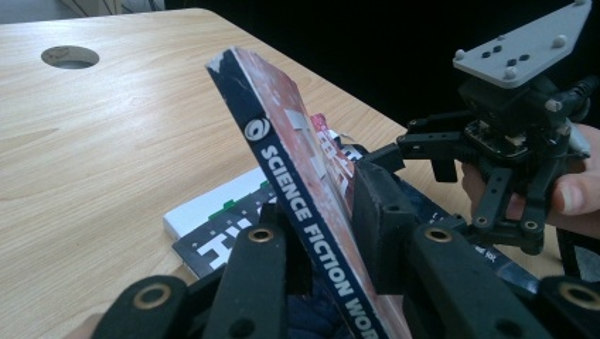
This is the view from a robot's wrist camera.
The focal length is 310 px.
Okay, the spot at (573, 212) versus the spot at (358, 287): which one's closer to the camera?
(A) the spot at (358, 287)
(B) the spot at (573, 212)
A
Tell me the distance between the camera and the spot at (136, 156).
(A) 0.168 metres
(B) 0.112 metres
(C) 0.253 metres
(D) 0.379 metres
C
For this image, determine the depth of the spot at (477, 278).
(A) 0.031 metres
(B) 0.017 metres
(C) 0.056 metres
C
